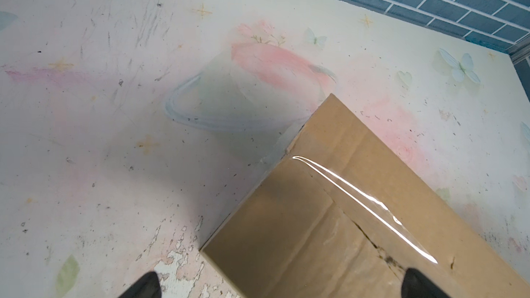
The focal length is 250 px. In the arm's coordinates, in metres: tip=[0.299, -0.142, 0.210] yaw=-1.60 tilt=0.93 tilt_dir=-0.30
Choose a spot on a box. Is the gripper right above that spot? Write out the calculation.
Box: pixel (316, 247)
Where the gripper would land: (252, 275)
Error right in the image ~ 0.036 m
Error up in the image ~ 0.013 m
Image right, in the arm's axes = (cos(yaw), sin(yaw)) = (cos(-1.60), sin(-1.60)) = (-0.029, -1.000)
Image up, in the arm's axes = (-sin(yaw), cos(yaw)) = (1.000, -0.029)
Move = error right * image right + error up * image up = 0.036 * (-0.029, -1.000) + 0.013 * (1.000, -0.029) = (0.012, -0.036) m
Goal = tip + move = (0.299, -0.142) + (0.012, -0.036) = (0.311, -0.178) m
Distance to move = sqrt(0.012**2 + (-0.036)**2) = 0.038 m
Lined up (within 0.02 m)? 0.038 >= 0.02, so no
